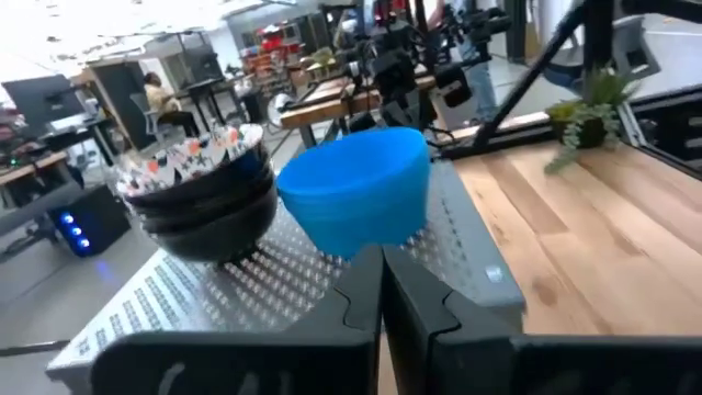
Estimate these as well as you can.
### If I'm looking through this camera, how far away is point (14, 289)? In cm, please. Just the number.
256

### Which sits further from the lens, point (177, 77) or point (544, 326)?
point (177, 77)

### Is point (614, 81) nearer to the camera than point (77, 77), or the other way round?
point (614, 81)

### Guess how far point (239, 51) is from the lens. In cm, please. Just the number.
435

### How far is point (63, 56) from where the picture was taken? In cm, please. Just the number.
369

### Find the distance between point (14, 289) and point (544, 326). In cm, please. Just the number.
350

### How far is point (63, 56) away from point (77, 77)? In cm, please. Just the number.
55

